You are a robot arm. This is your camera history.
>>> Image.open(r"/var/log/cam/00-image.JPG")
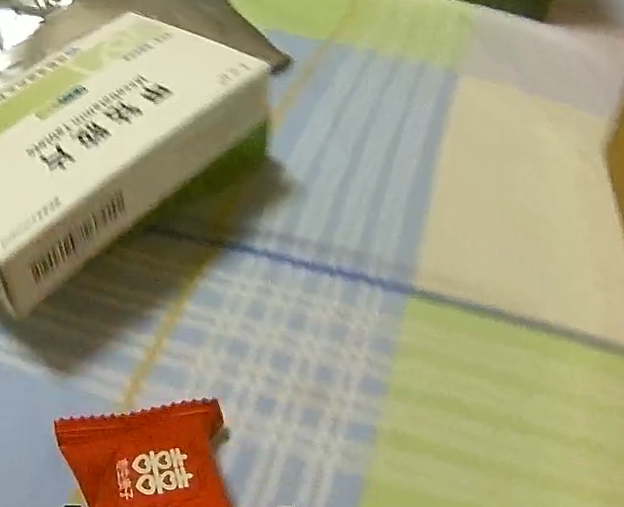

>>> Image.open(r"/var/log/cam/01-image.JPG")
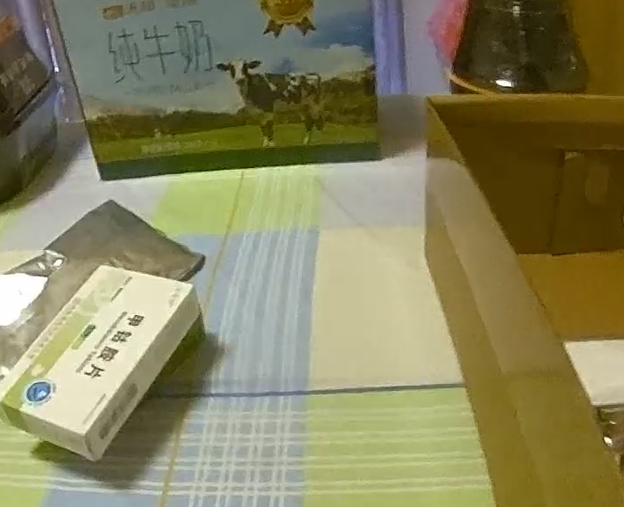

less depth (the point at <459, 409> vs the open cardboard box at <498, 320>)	the open cardboard box at <498, 320>
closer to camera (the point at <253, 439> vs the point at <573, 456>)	the point at <573, 456>
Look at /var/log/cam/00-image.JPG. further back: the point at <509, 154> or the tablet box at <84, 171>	the point at <509, 154>
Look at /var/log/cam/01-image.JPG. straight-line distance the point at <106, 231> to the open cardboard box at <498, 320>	0.281 m
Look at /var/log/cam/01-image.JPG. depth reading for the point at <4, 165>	0.592 m
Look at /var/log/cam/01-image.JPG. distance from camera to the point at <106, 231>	0.454 m
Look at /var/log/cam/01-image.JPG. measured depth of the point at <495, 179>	0.455 m
